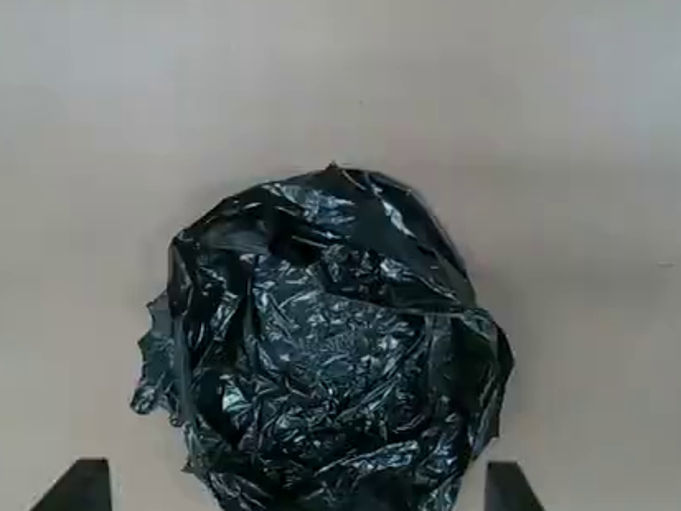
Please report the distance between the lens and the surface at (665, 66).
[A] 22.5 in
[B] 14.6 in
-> [A]
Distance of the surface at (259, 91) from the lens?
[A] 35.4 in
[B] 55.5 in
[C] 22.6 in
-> [C]
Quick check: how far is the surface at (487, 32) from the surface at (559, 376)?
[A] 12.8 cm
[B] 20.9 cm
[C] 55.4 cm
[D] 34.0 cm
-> [D]
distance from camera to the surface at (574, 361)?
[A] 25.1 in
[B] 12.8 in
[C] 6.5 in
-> [A]
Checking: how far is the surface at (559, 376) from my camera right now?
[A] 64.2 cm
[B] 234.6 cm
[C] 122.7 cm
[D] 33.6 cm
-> [A]
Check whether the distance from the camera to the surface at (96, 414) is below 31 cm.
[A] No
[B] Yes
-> [A]
